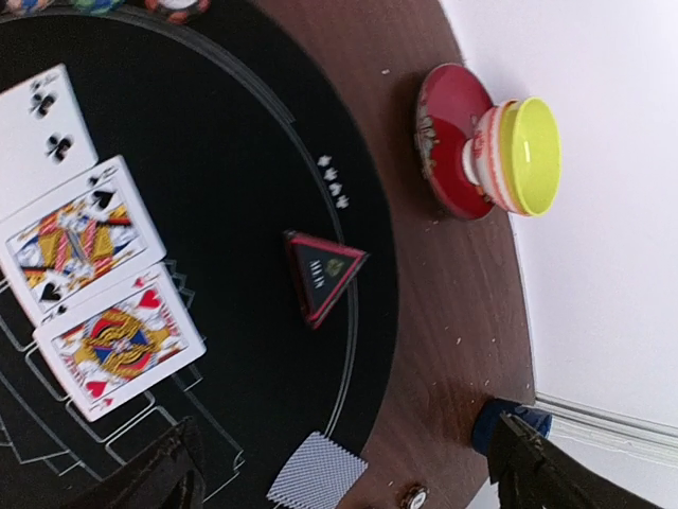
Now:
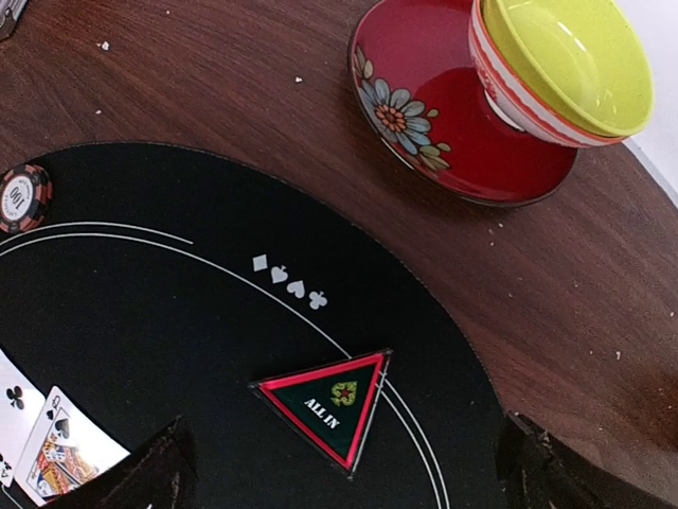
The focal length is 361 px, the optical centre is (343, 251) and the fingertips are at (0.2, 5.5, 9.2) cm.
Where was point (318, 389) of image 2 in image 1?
[322, 256]
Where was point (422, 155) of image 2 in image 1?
[425, 159]
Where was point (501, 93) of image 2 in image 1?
[484, 157]
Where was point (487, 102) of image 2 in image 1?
[461, 154]
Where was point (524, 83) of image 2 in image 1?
[501, 160]
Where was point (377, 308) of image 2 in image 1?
[368, 226]
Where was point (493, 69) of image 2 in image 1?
[489, 143]
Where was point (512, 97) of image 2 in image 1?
[489, 162]
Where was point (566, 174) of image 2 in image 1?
[482, 216]
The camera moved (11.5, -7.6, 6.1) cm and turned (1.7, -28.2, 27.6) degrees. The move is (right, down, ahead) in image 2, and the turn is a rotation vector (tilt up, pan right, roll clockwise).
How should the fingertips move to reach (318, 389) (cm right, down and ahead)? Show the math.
In image 1: (322, 256)
Lens distortion: small
Without the rotation = (322, 256) rotated by (-1.7, 28.2, -27.6) degrees = (511, 232)
Disparity in x = 511 - 318 = 193 px
Pixels from centre = 511 - 343 = 168 px
Depth = (focal length * move right - pixels from centre * move ahead) / disparity = (361 * 11.5 - 168 * 6.1) / 193 = (4151.5 - 1024.8) / 193 = 3126.7 / 193 = 16.2 cm
Right of the camera ≈ -1.2 cm
Down from the camera ≈ 6.5 cm
Offset = (right, down, depth) - fingertips = (-1.2, 6.5, 16.2) - (0.2, 5.5, 9.2) = (-1.4, 1.0, 7.0) cm
If I closed now, would that point be between the fingertips? no
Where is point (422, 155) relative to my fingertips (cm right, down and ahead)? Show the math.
In image 1: (425, 159)
Lens distortion: small
Without the rotation = (425, 159) rotated by (-1.7, 28.2, -27.6) degrees = (575, 68)
Disparity in x = 575 - 422 = 153 px
Pixels from centre = 575 - 343 = 232 px
Depth = (focal length * move right - pixels from centre * move ahead) / disparity = (361 * 11.5 - 232 * 6.1) / 153 = (4151.5 - 1415.2) / 153 = 2736.3 / 153 = 17.9 cm
Right of the camera ≈ 4.0 cm
Down from the camera ≈ -5.0 cm
Offset = (right, down, depth) - fingertips = (4.0, -5.0, 17.9) - (0.2, 5.5, 9.2) = (3.8, -10.5, 8.7) cm
If I closed now, would that point be between the fingertips? no
